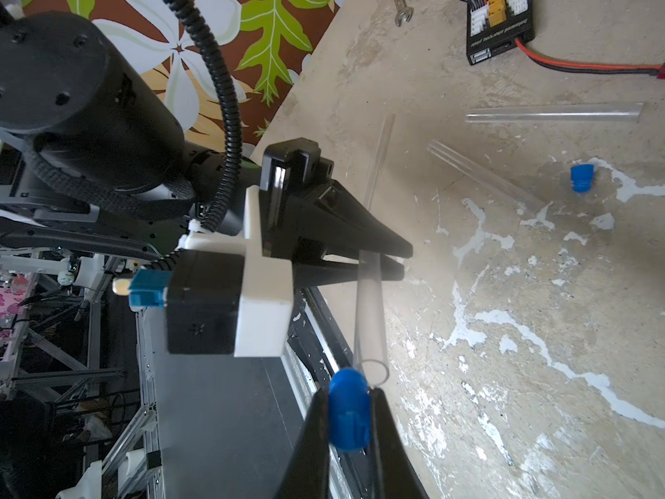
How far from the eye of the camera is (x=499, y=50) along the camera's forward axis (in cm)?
31.2

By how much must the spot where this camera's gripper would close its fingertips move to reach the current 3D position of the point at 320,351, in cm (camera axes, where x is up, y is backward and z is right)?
(-8.6, -30.8, -2.1)

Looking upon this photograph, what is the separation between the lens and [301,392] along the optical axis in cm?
40.7

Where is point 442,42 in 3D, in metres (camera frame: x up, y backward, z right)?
(0.262, -0.372, 0.149)

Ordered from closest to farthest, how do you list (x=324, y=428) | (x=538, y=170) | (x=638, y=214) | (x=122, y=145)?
(x=324, y=428) → (x=122, y=145) → (x=638, y=214) → (x=538, y=170)

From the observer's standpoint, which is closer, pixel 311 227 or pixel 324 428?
pixel 324 428

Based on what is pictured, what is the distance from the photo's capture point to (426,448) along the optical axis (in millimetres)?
286

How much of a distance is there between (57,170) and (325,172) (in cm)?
14.5

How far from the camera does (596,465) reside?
0.671 feet

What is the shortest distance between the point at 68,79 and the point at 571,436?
0.380 metres

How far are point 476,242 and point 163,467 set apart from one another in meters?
0.748

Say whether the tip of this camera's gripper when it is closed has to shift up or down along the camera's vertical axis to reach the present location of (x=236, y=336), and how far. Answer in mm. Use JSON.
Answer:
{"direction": "up", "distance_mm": 19}

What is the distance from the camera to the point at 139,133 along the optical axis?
0.143 meters

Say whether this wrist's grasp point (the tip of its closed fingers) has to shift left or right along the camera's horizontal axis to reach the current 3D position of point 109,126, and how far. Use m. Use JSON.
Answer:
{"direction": "left", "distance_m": 0.105}

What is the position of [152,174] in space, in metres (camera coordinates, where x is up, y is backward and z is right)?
(0.039, -0.161, -0.101)

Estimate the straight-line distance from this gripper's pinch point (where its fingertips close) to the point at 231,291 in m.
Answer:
0.055

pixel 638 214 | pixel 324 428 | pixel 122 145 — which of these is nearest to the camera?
pixel 324 428

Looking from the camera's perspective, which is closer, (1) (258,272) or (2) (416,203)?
(1) (258,272)

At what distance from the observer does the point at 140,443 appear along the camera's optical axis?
714 mm

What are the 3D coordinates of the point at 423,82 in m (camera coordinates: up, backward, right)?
(0.214, -0.378, 0.126)

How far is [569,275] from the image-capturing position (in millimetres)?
237

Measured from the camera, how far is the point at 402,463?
0.210 ft

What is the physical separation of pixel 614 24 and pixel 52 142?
1.422 ft

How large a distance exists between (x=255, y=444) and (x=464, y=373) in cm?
34.6

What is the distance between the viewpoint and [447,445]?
0.273m

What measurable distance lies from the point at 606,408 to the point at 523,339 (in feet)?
0.219

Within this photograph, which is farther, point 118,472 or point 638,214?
point 118,472
